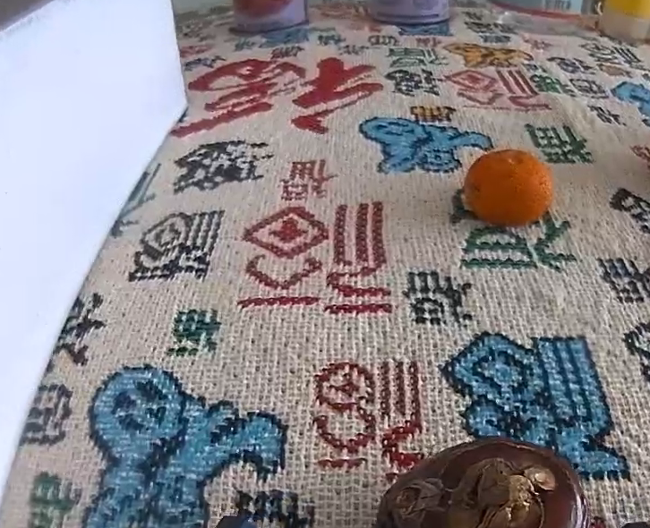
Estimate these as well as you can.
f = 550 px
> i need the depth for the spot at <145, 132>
about 0.258 meters
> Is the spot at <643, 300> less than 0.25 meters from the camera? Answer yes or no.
yes
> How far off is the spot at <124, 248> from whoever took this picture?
about 0.212 meters
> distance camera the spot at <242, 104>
about 0.309 meters
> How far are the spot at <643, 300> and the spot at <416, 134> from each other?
about 0.135 meters
